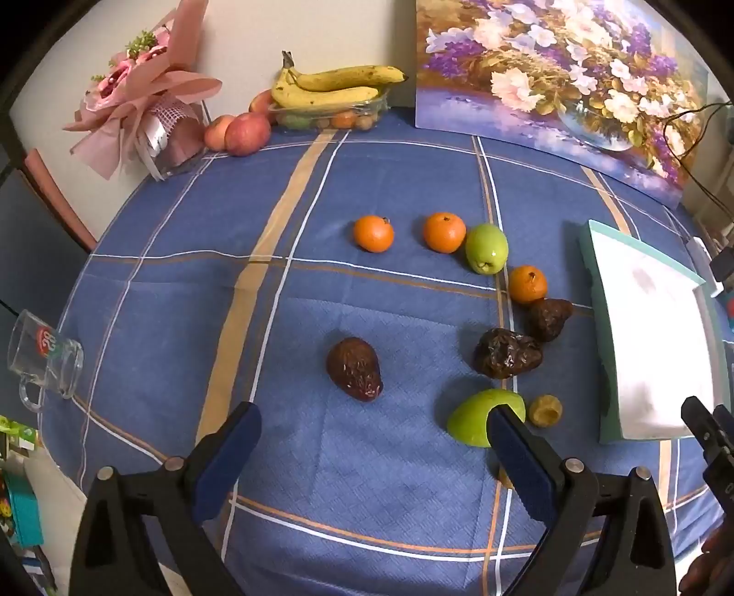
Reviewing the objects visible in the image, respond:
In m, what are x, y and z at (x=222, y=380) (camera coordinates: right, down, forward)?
(-0.120, 0.047, 0.203)

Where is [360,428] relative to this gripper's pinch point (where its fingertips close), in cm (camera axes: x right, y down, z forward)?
(-0.7, 3.9, 5.3)

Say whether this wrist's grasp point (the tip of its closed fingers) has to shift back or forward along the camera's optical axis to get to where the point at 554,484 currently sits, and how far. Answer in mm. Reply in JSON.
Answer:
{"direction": "back", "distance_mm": 75}

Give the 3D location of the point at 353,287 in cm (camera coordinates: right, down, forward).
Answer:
(-1.5, -2.8, 23.2)

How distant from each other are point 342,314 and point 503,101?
1.286ft

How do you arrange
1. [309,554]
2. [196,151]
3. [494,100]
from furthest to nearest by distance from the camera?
[196,151], [494,100], [309,554]

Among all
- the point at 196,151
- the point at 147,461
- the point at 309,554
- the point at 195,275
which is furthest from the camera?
the point at 196,151

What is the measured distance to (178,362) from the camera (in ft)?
0.69

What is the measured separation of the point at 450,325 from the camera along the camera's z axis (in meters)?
0.21

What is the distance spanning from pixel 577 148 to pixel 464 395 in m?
0.45

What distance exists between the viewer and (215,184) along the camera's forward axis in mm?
324

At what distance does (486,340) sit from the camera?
0.18 metres

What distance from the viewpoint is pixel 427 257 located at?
242 mm

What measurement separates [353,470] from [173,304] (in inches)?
9.20

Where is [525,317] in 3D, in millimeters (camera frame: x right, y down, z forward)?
(130, -3, 213)

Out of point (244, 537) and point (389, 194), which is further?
point (389, 194)

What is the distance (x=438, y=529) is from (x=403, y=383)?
0.358ft

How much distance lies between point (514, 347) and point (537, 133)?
0.38 meters

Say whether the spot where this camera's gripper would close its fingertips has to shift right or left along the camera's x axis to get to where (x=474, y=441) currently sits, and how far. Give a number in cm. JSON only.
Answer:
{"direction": "right", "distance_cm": 6.5}

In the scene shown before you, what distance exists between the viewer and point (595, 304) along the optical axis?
0.669ft

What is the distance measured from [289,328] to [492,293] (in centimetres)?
17.2

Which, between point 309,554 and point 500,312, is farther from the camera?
point 500,312

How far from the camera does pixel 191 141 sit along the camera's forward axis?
0.34 metres

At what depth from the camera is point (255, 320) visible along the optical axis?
224mm

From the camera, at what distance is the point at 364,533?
150 millimetres

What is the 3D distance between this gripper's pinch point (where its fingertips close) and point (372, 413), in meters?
0.06
